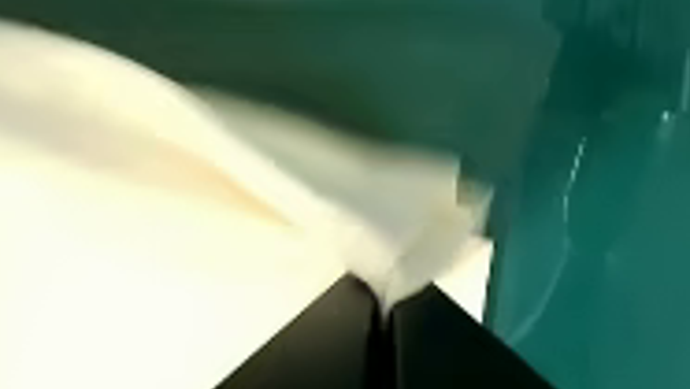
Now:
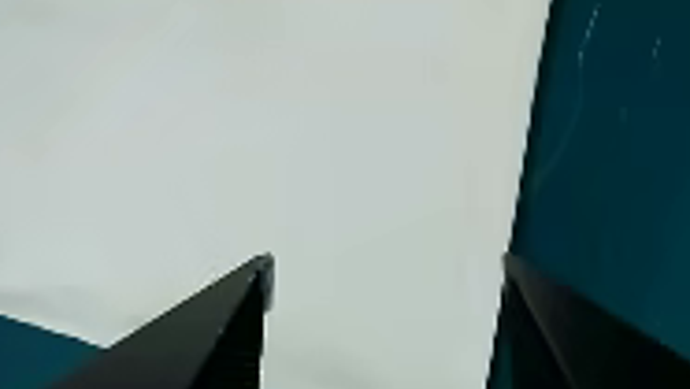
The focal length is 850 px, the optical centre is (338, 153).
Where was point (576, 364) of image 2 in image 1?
on the gripper
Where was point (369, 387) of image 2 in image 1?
out of view
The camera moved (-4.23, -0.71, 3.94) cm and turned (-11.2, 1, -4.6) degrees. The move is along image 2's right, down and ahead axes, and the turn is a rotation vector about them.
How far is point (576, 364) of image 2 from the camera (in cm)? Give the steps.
Match in image 1: it moves with the camera, so can't triangulate
Estimated depth ~ 13.3 cm
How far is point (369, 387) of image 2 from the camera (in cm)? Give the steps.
Match in image 1: out of view, so can't triangulate
Estimated depth ~ 40.1 cm
